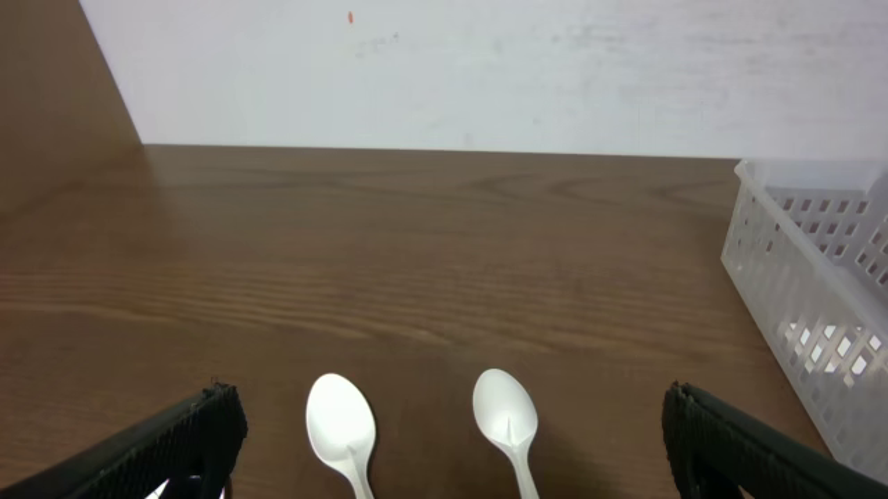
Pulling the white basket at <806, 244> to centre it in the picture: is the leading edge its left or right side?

left

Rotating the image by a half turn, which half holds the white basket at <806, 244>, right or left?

left

